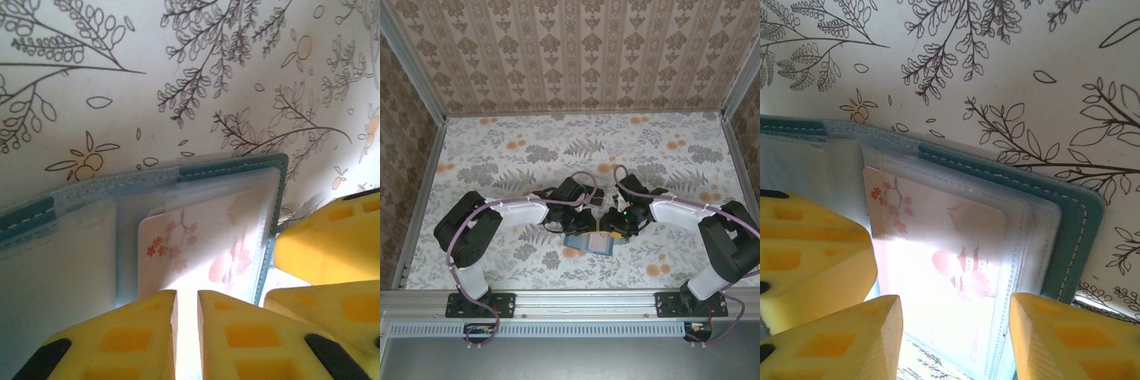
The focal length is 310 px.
extra camera distance the pale pink credit card at (196, 237) compared to pixel (30, 252) (centimeters): 3.5
extra camera distance pixel (274, 252) compared to pixel (279, 29) (centimeters): 2.0
extra camera distance pixel (265, 85) compared to pixel (99, 294) (centimeters): 2.3
